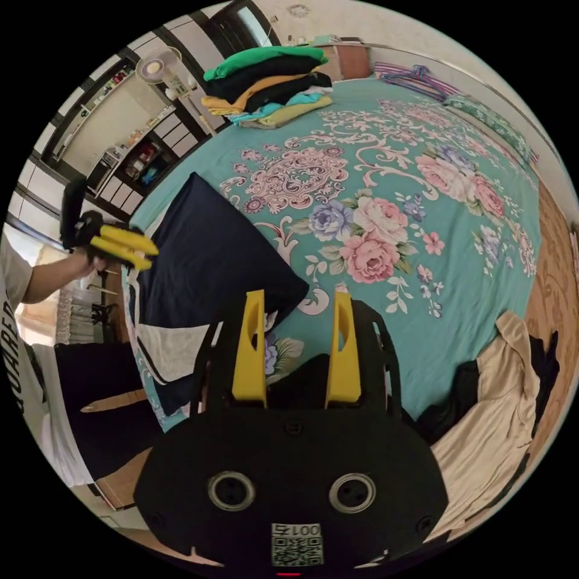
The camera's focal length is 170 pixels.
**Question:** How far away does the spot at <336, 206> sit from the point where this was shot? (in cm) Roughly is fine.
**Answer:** 26

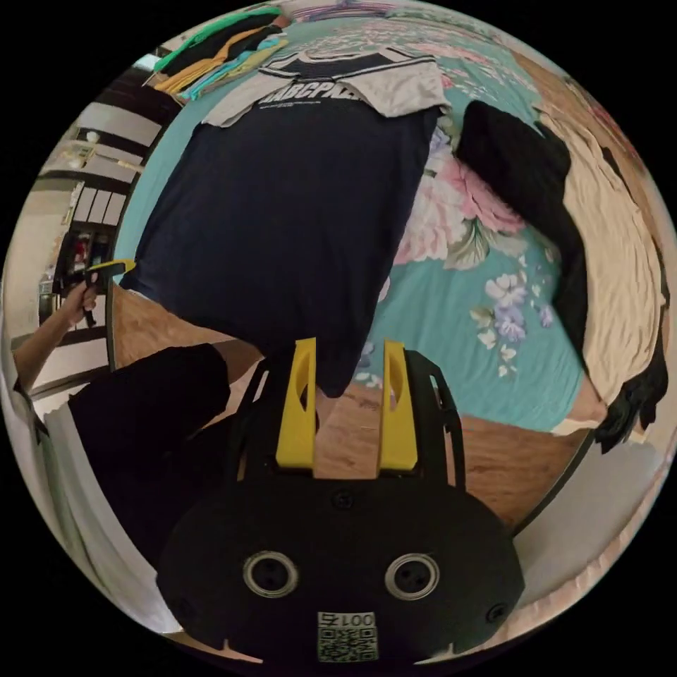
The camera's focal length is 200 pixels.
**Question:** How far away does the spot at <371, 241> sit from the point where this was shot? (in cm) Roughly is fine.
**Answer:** 19

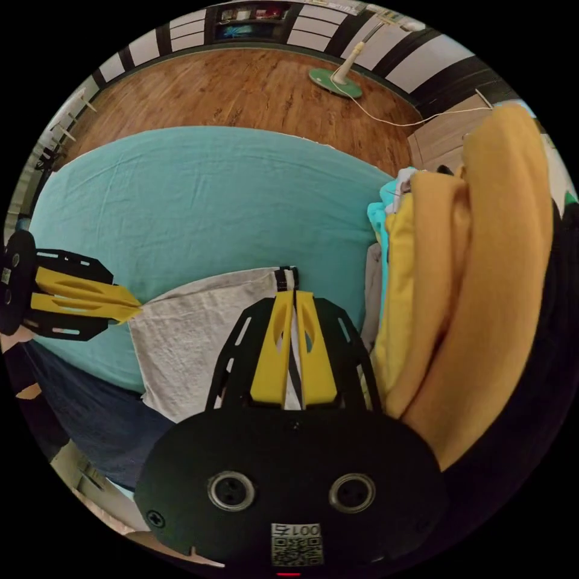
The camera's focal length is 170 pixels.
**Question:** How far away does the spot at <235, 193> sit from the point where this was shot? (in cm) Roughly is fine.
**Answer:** 20

